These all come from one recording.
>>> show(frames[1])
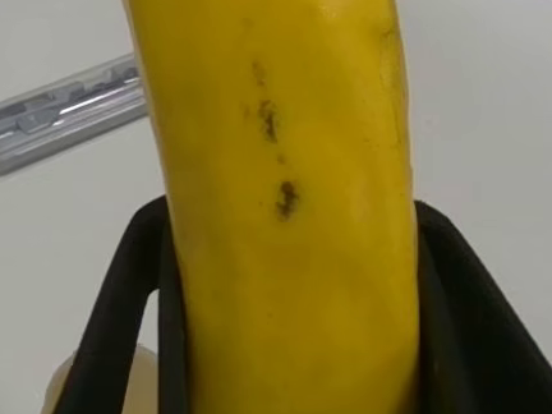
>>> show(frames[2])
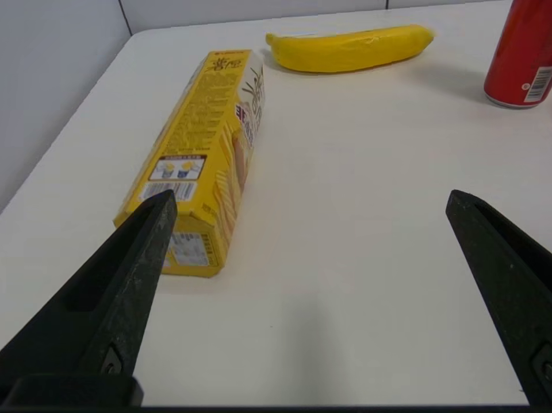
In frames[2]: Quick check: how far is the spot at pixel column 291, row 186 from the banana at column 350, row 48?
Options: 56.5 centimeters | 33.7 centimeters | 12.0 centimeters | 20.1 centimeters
20.1 centimeters
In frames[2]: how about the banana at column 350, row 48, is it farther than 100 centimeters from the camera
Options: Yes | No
No
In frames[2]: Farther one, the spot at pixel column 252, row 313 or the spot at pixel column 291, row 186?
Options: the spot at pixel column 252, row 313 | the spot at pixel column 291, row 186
the spot at pixel column 291, row 186
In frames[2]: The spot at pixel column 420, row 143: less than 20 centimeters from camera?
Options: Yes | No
No
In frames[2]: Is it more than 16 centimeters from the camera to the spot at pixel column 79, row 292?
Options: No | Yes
No
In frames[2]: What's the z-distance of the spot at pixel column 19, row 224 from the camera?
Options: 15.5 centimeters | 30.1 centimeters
30.1 centimeters
